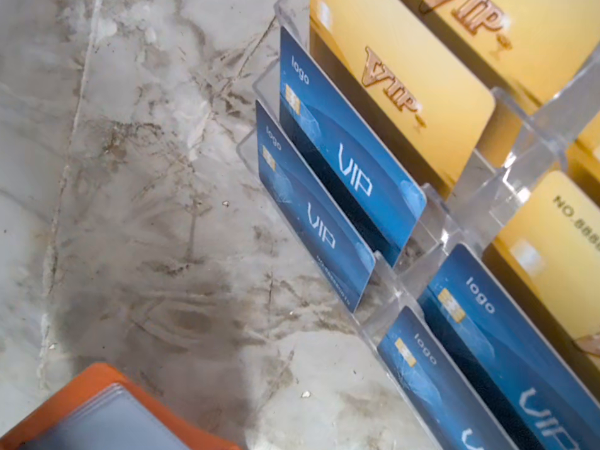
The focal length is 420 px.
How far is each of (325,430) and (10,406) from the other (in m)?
0.19

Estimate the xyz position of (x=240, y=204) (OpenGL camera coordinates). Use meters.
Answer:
(-0.030, 0.010, -0.235)

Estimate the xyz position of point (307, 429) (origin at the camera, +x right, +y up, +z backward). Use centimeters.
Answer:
(0.5, -8.9, -19.5)

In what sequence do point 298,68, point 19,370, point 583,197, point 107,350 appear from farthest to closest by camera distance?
point 19,370
point 107,350
point 298,68
point 583,197

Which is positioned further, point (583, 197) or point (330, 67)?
point (330, 67)

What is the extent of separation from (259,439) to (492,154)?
16.3 centimetres

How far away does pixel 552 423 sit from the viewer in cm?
11.4

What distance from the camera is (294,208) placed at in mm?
201

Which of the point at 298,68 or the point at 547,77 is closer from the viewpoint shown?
the point at 547,77

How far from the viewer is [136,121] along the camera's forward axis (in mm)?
276

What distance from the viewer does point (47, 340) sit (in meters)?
0.26

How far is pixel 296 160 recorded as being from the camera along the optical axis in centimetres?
17.4

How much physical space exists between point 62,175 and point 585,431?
0.30m

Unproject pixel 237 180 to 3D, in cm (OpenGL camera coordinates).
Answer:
(-3.2, 2.2, -23.9)

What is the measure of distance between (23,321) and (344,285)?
0.662 feet

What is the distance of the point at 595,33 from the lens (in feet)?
0.29

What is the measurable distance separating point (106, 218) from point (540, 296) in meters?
0.24

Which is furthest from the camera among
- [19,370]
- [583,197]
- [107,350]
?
[19,370]

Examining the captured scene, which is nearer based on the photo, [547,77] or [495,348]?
[547,77]

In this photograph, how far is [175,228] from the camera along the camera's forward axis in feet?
0.81

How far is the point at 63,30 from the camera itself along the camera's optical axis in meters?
0.32

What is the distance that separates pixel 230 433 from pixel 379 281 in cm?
10.9

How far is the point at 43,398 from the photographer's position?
0.837 ft
